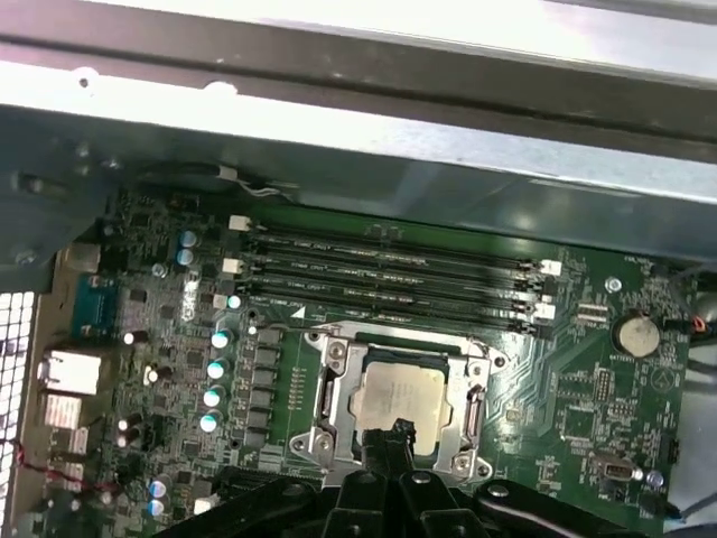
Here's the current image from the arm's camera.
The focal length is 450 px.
How far into the scene is pixel 223,144, counting from the camera?
Options: 14.5 cm | 8.4 cm

14.5 cm

what is distance of pixel 685,228 to the camera
Options: 37.3 cm | 10.3 cm | 24.3 cm | 15.8 cm

15.8 cm

What's the camera depth reading for pixel 510,128?
Options: 3.6 cm | 1.8 cm | 7.4 cm | 0.9 cm

7.4 cm

Pixel 534,63 is how far from pixel 402,277?
Options: 25.1 cm | 15.6 cm

15.6 cm

quick q: pixel 215,234 under 10 cm from the cam?
Options: No | Yes

No

For pixel 534,63 and pixel 402,277, whose distance to the camera is larger?
Options: pixel 402,277 | pixel 534,63

pixel 402,277

please estimate depth for pixel 691,423
Options: 50.0 cm | 23.9 cm | 11.4 cm | 5.5 cm

23.9 cm

